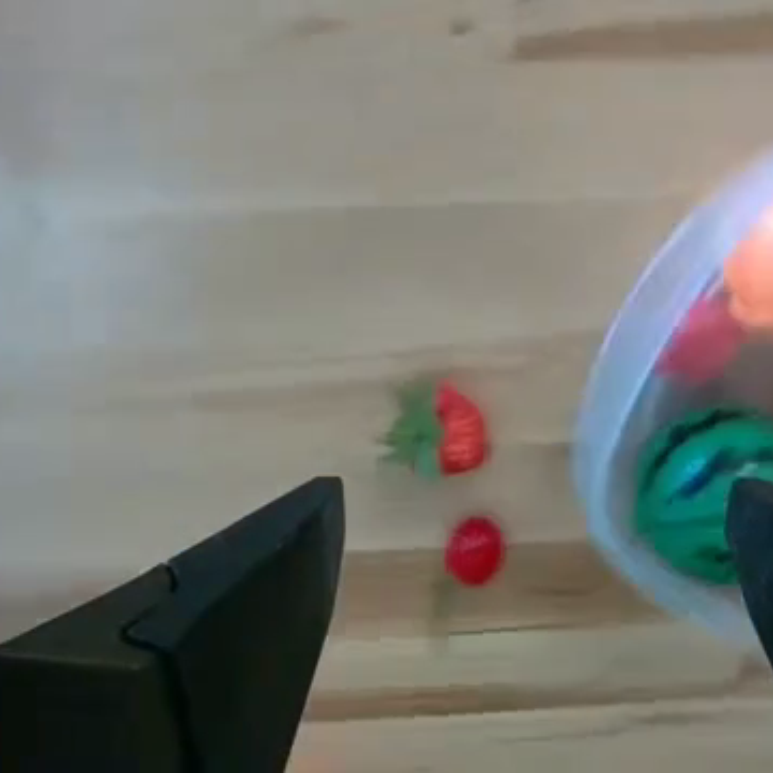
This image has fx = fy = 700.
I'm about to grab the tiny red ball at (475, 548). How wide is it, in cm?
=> 2.2 cm
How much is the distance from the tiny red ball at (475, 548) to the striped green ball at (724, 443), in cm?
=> 9.9 cm
